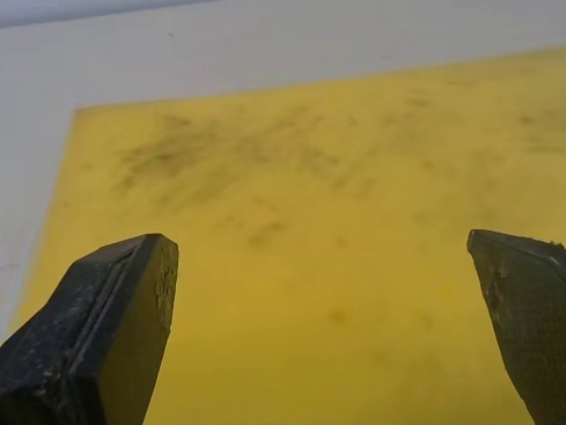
If I'm looking through this camera, how far away is pixel 196,131? Tell me briefly.
Roughly 26 centimetres.

Ranking pixel 72,291 and pixel 218,184 by distance from the camera, which comes out farther? Answer in a sentence.
I'd go with pixel 218,184.

Estimate how far from the lens pixel 57,257 is. Answer in a sentence.
It's about 20 centimetres away.

Quick one: depth of pixel 364,299? Answer in a sentence.
I'd say 16 centimetres.

